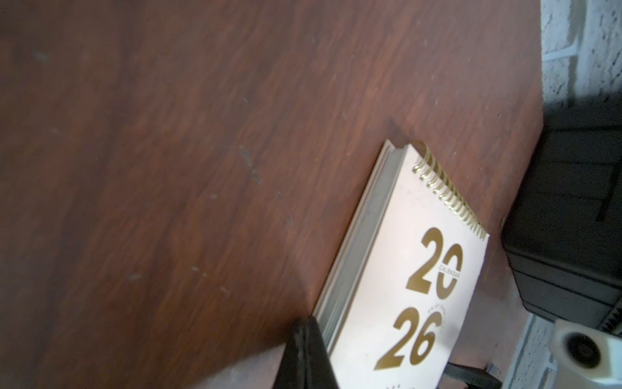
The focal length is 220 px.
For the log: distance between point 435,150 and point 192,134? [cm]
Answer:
About 13.5 centimetres apart.
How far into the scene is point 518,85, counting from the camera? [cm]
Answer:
Around 20.1 centimetres.
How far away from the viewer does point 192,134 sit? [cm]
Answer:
Roughly 6.3 centimetres.
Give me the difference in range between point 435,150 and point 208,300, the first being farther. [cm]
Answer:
Depth difference is 6.3 centimetres.
